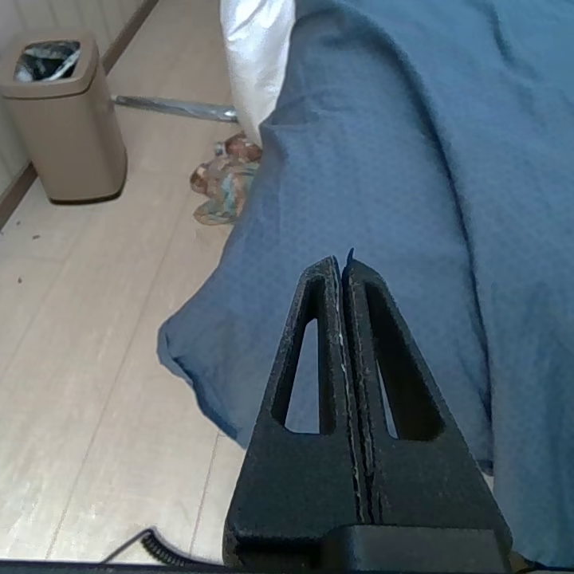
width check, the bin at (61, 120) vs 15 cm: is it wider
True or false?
True
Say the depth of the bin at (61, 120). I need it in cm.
About 109.7 cm
